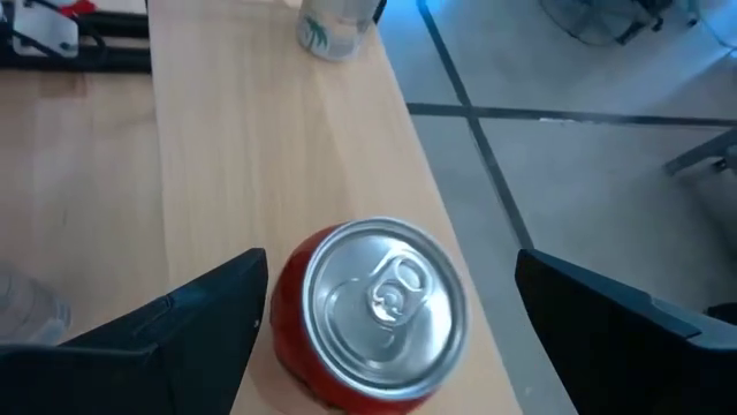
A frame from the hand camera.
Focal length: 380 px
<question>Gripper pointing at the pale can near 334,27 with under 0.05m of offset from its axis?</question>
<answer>No</answer>
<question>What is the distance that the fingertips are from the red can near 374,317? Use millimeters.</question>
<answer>32mm</answer>
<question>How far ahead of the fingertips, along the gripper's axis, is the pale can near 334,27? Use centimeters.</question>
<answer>22.0cm</answer>
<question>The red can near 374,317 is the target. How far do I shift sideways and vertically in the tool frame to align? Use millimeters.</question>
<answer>Left by 8mm, down by 28mm</answer>
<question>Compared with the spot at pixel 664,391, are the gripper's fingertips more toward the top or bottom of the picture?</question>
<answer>Top</answer>
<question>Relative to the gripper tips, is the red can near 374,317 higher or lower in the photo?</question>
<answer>Lower</answer>
